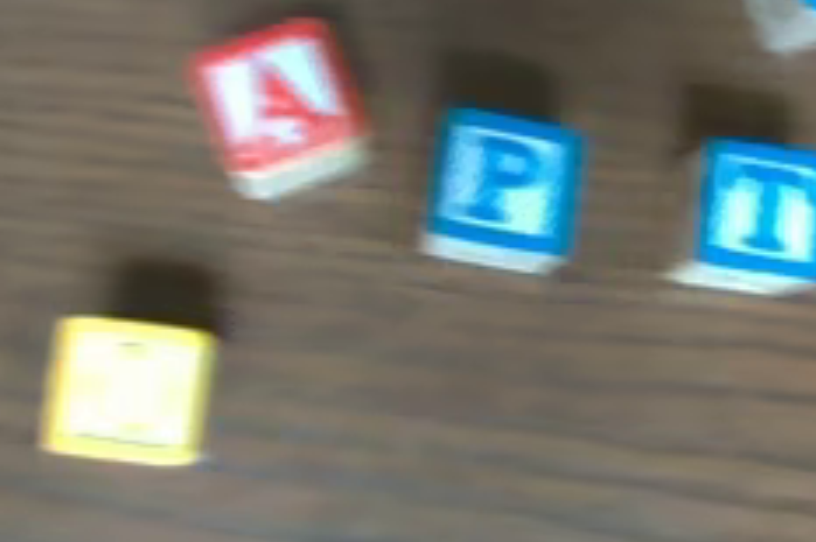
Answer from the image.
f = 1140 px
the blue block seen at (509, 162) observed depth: 10 inches
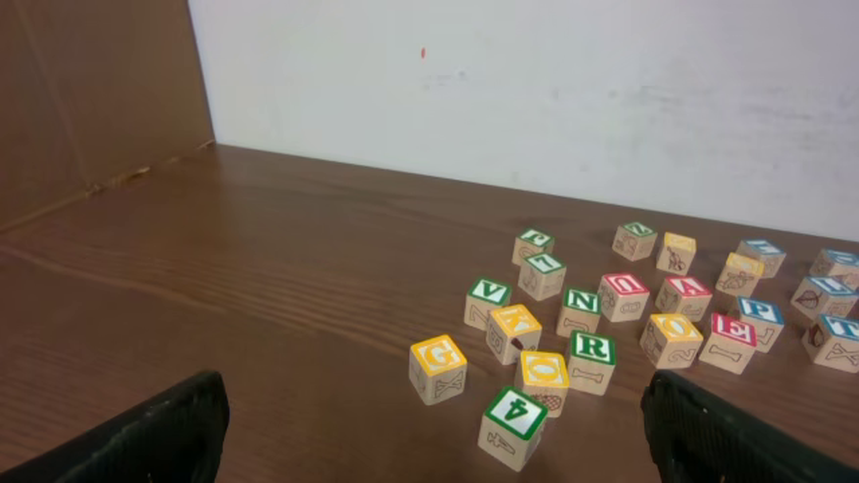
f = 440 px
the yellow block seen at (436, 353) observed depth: 12 inches
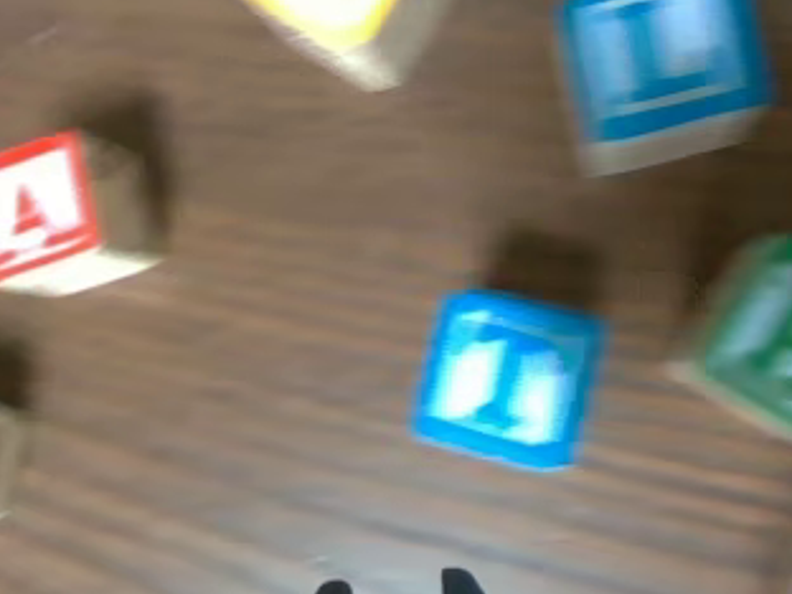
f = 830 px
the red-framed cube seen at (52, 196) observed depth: 7 inches
